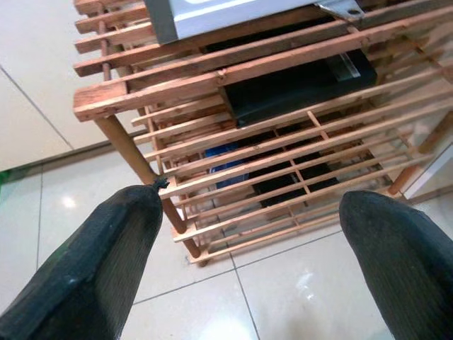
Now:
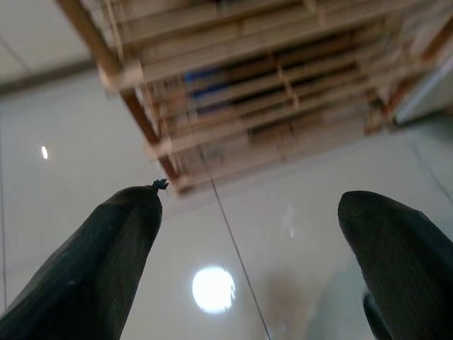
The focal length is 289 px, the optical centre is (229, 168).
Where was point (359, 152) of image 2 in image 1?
hidden
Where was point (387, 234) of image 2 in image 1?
on the gripper
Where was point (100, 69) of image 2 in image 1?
hidden
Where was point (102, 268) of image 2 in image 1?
on the gripper
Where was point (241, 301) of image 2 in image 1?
out of view
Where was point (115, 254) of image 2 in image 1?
on the gripper
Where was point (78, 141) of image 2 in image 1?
hidden
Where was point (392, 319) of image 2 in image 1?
on the gripper
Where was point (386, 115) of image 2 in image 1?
[396, 189]
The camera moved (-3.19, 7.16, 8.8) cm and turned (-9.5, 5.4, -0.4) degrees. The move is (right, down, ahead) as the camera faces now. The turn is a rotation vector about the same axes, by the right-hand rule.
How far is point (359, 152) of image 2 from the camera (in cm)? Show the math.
In image 1: hidden, so can't triangulate
Depth ≈ 82.2 cm
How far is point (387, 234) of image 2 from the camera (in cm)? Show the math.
In image 1: it moves with the camera, so can't triangulate
Depth ≈ 7.4 cm
